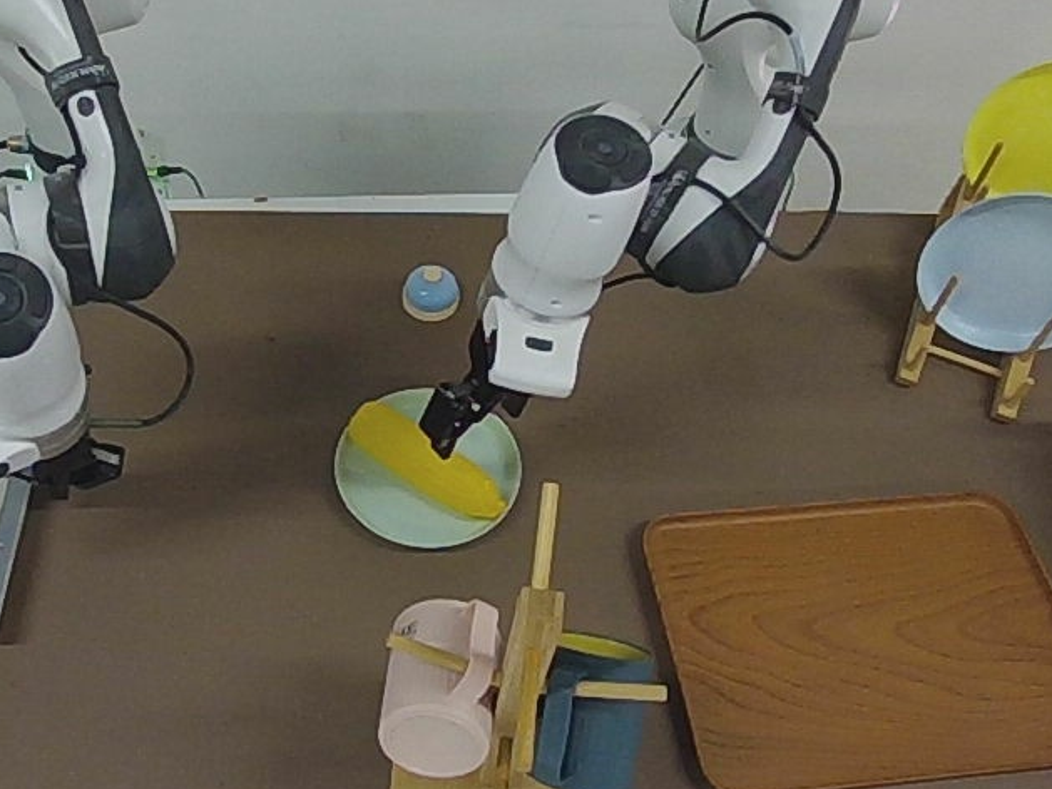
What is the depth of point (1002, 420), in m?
1.08
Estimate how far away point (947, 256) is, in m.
1.08
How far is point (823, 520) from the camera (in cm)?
99.6
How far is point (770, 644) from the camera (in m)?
0.92
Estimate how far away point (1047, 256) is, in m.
1.04
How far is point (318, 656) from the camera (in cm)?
91.7
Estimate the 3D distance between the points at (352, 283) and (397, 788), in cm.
56.7
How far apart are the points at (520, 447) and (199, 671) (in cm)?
38.0
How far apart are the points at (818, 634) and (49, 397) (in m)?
0.69
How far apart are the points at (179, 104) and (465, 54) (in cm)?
52.0
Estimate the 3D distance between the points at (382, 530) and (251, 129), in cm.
115.0
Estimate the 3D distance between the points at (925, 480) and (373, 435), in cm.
55.5
